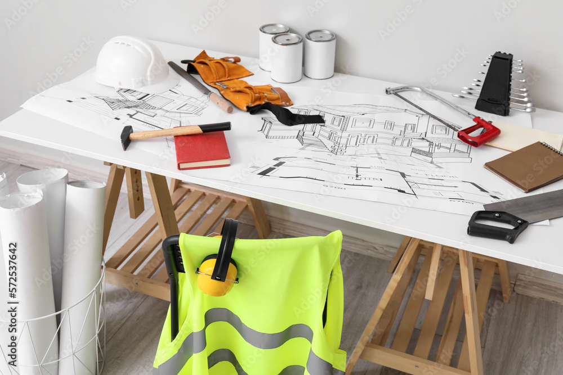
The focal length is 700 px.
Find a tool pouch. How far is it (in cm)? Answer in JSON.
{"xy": [245, 91], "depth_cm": 198.1}
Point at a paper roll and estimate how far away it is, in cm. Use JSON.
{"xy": [55, 217], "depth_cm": 196.4}
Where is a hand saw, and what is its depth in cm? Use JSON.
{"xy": [460, 133], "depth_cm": 185.5}
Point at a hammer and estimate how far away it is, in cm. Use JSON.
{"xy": [170, 132], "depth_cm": 178.8}
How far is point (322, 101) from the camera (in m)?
2.033
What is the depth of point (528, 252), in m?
1.539
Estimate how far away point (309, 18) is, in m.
2.186
